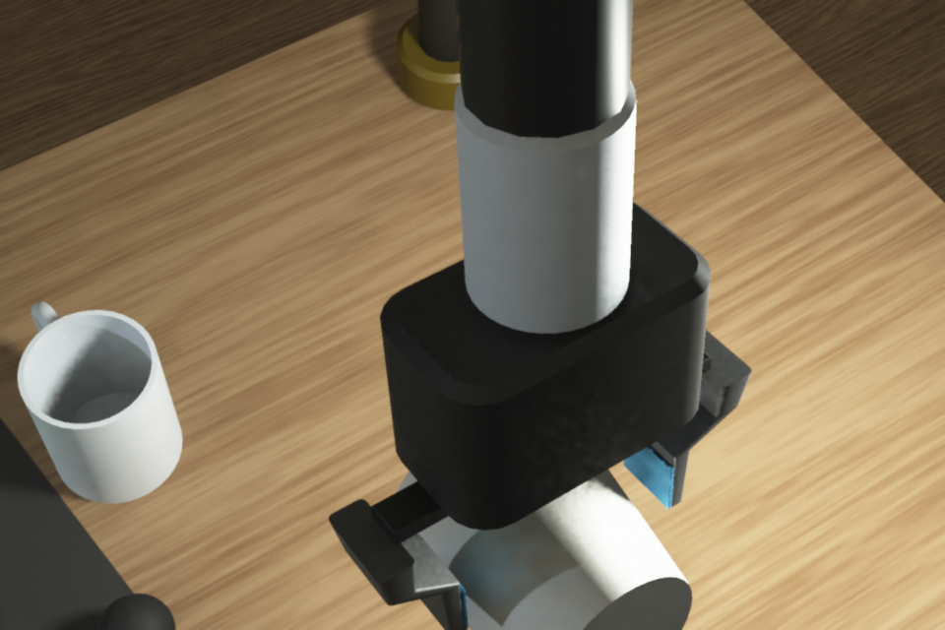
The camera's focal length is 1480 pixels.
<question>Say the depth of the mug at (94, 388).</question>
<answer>It's 852 mm away.</answer>
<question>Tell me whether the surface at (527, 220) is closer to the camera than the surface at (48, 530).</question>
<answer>yes</answer>
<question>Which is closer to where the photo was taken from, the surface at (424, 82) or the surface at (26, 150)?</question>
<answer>Going with the surface at (424, 82).</answer>
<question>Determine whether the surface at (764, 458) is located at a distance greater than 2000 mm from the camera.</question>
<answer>no</answer>
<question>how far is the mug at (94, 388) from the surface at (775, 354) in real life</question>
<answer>Approximately 401 mm.</answer>
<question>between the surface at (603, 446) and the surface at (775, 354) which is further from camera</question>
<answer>I'd go with the surface at (775, 354).</answer>
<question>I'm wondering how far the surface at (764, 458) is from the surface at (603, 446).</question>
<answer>Close to 453 mm.</answer>
